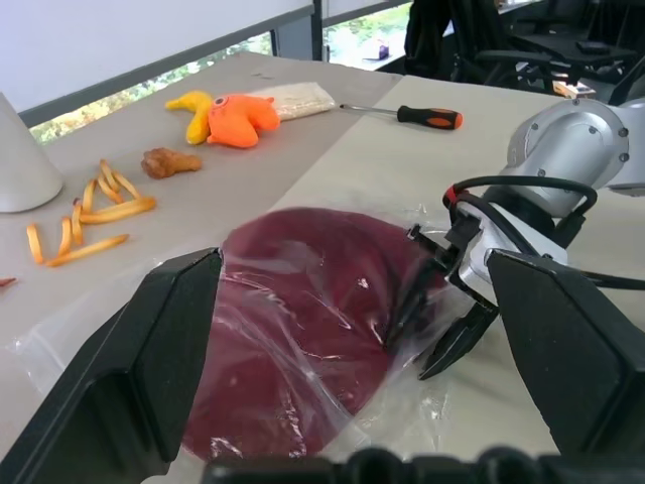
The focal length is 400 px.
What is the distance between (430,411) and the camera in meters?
0.24

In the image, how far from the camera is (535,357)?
8.1 cm

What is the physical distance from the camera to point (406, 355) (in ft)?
0.82

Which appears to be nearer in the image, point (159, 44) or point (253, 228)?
point (253, 228)

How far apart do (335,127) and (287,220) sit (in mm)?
274

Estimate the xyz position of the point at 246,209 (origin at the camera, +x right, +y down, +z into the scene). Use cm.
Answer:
(-7.4, -3.3, 39.8)

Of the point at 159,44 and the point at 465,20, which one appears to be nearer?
the point at 159,44

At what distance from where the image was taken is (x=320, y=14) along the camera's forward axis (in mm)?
1194

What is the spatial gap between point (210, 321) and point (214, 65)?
73.3cm

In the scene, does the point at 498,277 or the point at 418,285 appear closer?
the point at 498,277

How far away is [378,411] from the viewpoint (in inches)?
9.46

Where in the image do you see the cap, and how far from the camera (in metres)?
(302, 304), 0.242 metres

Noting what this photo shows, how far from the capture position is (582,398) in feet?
0.22

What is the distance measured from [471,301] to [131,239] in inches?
11.89

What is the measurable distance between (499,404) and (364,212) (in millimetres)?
204

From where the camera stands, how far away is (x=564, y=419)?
7.2cm

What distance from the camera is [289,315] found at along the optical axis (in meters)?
0.24

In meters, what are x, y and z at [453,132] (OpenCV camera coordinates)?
(0.172, -0.141, 0.507)
